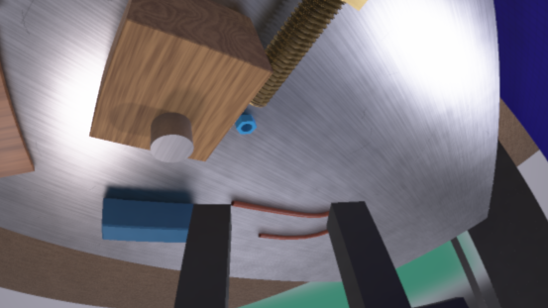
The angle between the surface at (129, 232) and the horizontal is 1 degree.
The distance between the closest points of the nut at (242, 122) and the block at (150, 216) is 11.0 centimeters.
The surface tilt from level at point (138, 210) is 90 degrees.
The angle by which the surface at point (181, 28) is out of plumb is 0 degrees.
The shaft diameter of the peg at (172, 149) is 1.9 centimeters.
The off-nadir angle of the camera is 55 degrees.
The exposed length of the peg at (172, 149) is 1.3 centimeters.
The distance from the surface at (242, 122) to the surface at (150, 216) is 13.0 centimeters.
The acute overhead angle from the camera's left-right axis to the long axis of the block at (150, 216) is 27 degrees.
